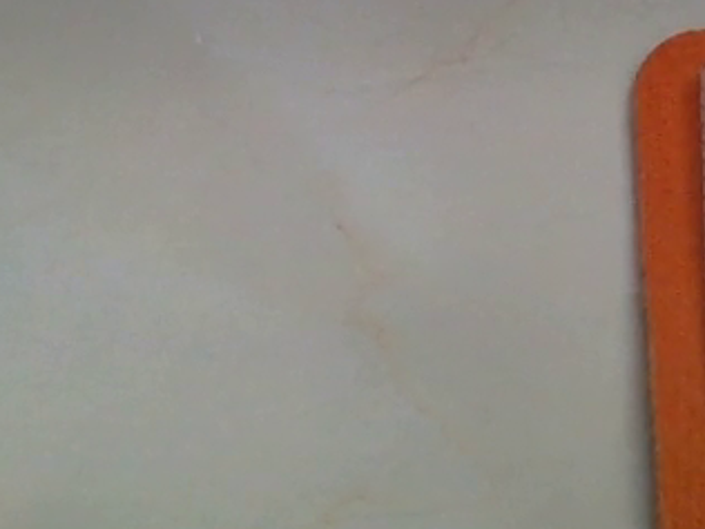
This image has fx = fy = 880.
What is the depth value of the point at (507, 344)?

10.3 centimetres

how far the point at (485, 351) from the point at (603, 304)

1.5 centimetres

Camera distance of the point at (39, 202)?

10.9 centimetres

What distance separates the point at (547, 275) from the point at (541, 458)?

2.1 centimetres

distance camera the point at (603, 304)

10.3 centimetres

Length of the straight line joining the point at (507, 344) and the point at (39, 202)?

5.9 centimetres

Say the depth of the point at (547, 275).

10.4 centimetres

